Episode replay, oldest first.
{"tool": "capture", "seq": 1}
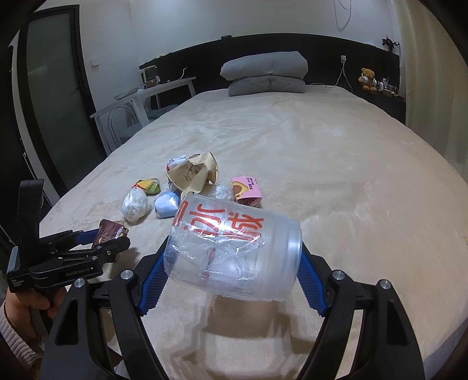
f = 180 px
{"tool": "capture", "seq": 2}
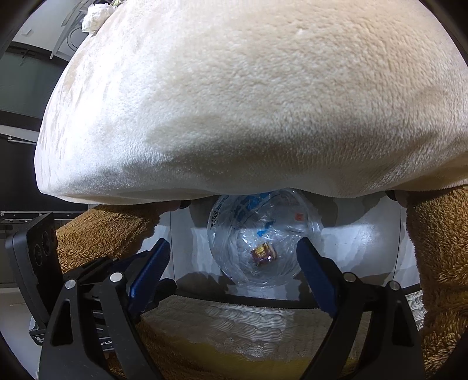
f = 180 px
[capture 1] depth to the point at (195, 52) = 142.8 cm
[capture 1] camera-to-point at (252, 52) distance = 134.9 cm
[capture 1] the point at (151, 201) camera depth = 33.2 cm
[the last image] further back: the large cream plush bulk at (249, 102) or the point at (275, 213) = the point at (275, 213)
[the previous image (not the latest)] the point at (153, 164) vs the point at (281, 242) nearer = the point at (281, 242)
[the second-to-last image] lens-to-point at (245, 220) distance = 9.6 cm
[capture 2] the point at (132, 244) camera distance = 30.4 cm
